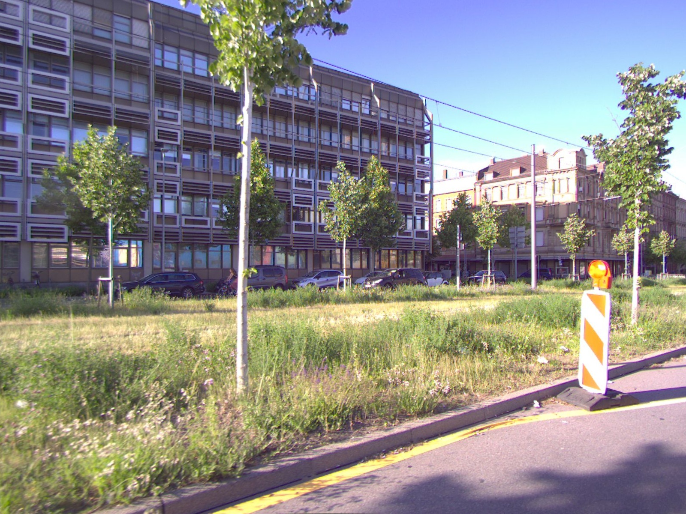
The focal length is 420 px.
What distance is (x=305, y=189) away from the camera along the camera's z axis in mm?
40465

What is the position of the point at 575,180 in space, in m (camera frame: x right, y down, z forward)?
(35.57, -11.25, 65.58)

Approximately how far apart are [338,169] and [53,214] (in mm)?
21313

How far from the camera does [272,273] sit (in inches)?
1053

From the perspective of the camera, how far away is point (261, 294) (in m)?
14.7

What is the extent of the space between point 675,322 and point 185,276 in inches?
857

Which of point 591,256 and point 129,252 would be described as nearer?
point 129,252

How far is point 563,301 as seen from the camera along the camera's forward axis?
9793mm

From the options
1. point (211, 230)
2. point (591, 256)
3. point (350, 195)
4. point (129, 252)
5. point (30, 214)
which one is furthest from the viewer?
point (591, 256)

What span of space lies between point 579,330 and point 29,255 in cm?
3296

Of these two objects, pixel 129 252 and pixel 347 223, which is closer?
pixel 347 223

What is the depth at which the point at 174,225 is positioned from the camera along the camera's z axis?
3401 cm

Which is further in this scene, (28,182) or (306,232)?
(306,232)

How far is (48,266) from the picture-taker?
2824cm

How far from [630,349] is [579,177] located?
226 ft

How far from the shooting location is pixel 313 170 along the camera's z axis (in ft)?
133

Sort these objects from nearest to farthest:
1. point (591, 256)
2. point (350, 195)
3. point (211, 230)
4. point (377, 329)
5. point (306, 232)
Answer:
point (377, 329)
point (350, 195)
point (211, 230)
point (306, 232)
point (591, 256)

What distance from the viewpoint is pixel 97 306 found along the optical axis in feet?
42.2

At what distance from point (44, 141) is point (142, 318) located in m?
26.3

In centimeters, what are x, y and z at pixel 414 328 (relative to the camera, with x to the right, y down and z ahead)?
(115, 110, 680)

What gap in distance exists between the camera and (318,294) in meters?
16.0

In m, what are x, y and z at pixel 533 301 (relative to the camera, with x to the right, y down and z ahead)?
(4.53, 1.02, 10.15)

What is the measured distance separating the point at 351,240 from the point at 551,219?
38533mm
